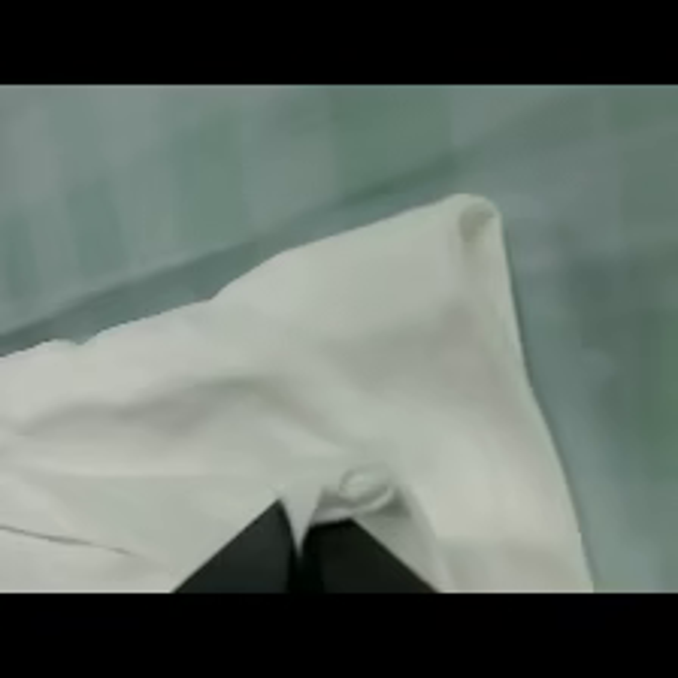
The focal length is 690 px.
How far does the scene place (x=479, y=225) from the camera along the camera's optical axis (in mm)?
182

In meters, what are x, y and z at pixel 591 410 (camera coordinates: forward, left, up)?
(0.172, -0.074, -0.008)

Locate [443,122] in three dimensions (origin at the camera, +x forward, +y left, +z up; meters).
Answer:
(0.182, -0.039, 0.067)

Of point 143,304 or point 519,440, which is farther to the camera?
point 143,304

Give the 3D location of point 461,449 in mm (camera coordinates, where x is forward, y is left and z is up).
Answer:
(196, -47, -21)

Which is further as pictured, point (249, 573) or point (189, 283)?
point (189, 283)

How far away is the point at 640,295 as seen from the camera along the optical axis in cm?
15.8

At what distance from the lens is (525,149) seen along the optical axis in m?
0.17

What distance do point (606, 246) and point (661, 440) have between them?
4.7 cm

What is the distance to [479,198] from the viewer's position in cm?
18.0

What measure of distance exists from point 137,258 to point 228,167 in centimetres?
6.8

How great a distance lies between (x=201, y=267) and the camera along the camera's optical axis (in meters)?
0.26

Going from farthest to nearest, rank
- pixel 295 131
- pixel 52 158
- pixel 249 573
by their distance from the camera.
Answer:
pixel 52 158, pixel 295 131, pixel 249 573

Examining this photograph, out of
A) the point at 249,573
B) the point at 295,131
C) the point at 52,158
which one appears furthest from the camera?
the point at 52,158

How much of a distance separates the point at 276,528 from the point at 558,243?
9.7 centimetres

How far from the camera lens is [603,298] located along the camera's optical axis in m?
0.16

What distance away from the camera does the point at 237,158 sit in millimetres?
234

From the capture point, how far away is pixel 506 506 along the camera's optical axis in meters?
0.19

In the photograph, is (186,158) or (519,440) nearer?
(519,440)

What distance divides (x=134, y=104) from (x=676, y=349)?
0.21 meters

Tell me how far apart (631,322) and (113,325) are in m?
0.22

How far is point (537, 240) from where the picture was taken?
172mm

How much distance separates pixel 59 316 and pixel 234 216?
140 millimetres
